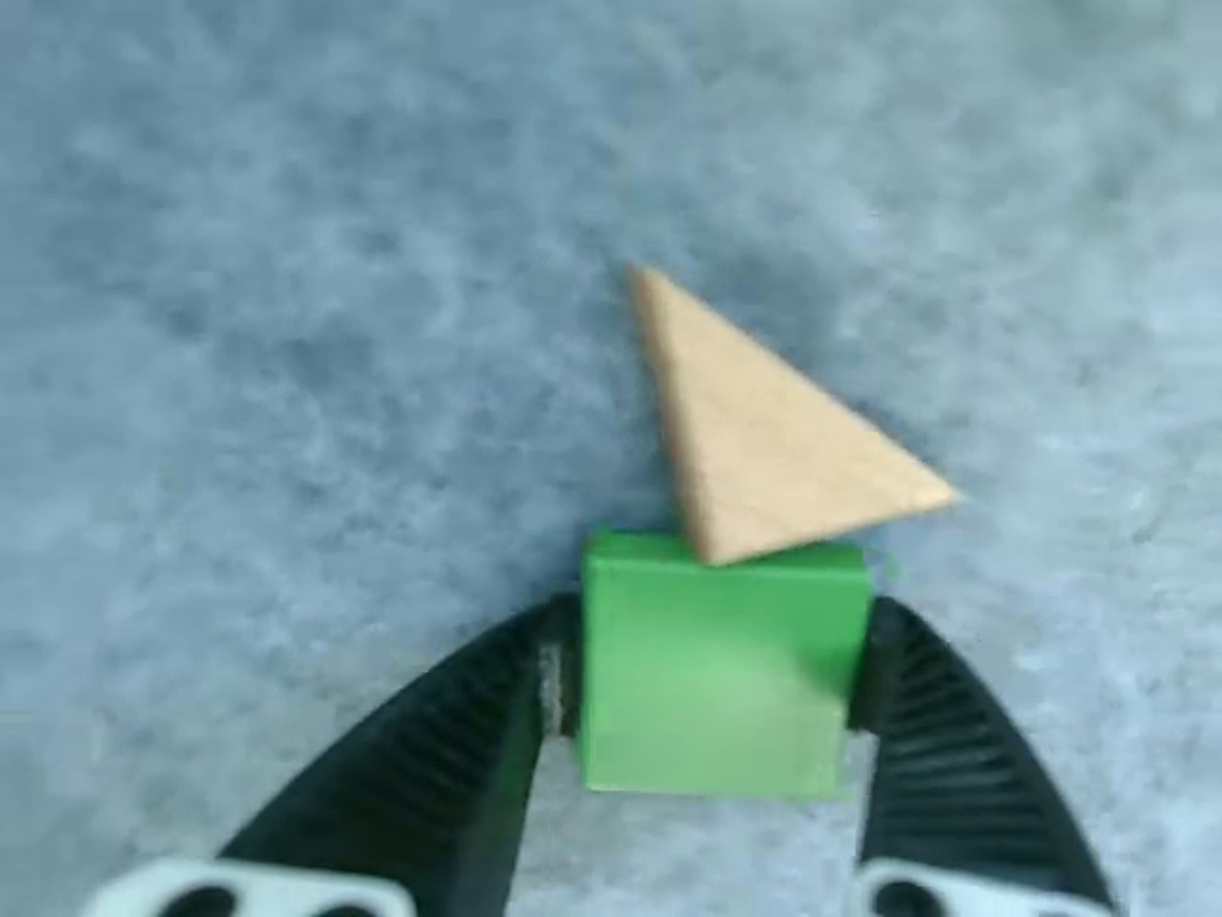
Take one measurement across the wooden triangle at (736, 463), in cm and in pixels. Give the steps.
Real size ≈ 2.4 cm
Edges: (685, 534), (801, 375)
Apparent size = √((801 − 685)² + (534 − 375)²) = 197 px
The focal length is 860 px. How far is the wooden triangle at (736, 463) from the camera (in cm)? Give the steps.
Depth = focal length × real size ÷ apparent size = 860 × 2.4 ÷ 197 = 10.5 cm
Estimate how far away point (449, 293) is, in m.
0.10
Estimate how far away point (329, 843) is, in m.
0.08
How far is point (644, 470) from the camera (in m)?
0.11
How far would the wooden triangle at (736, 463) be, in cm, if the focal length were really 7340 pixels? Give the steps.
Depth = focal length × real size ÷ apparent size = 7340 × 2.4 ÷ 197 = 89.4 cm
